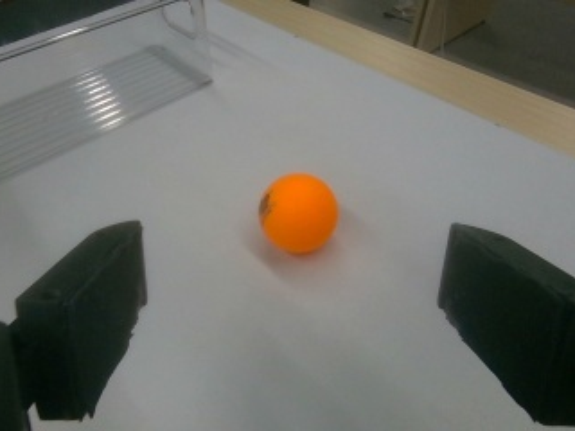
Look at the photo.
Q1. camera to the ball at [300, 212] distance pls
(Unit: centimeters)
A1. Roughly 19.0 centimetres from the viewpoint.

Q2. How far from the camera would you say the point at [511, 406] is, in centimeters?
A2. I'd estimate 16.8 centimetres.

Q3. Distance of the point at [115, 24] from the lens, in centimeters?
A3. The depth is 24.0 centimetres.

